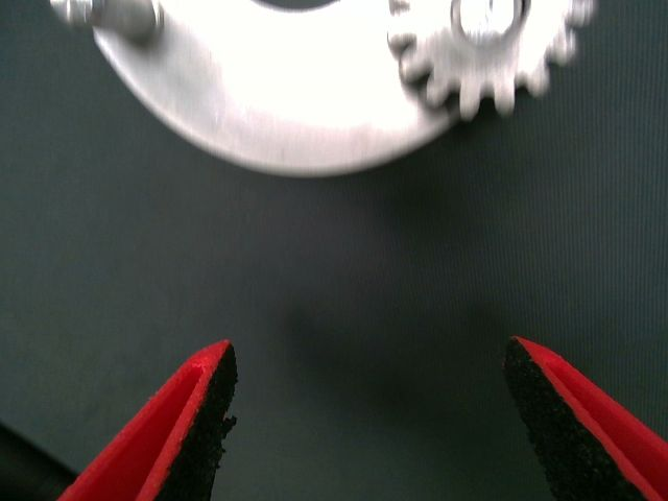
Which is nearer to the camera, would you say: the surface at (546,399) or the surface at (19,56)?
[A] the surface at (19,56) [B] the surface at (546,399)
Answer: B
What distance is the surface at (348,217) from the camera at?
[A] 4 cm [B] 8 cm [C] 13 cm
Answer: C
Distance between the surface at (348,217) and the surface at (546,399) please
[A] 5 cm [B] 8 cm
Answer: B
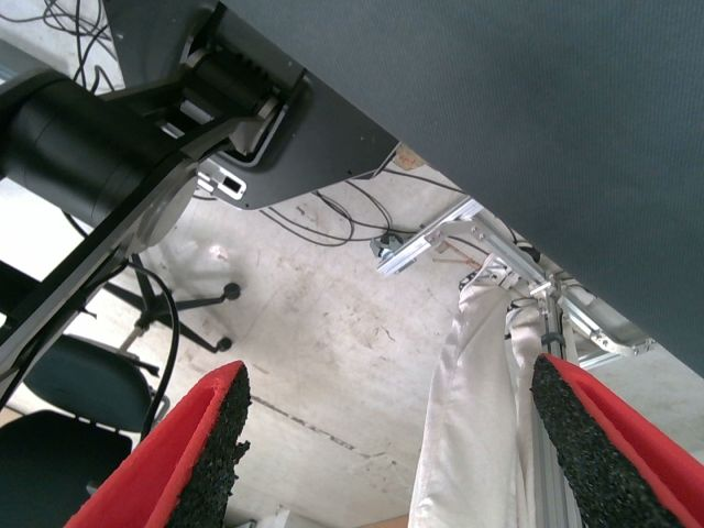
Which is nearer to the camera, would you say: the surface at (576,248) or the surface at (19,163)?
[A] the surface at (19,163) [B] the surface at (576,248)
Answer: B
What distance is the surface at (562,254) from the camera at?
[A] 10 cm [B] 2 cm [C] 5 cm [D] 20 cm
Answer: D
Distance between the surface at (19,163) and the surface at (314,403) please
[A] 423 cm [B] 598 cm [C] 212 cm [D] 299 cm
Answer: C
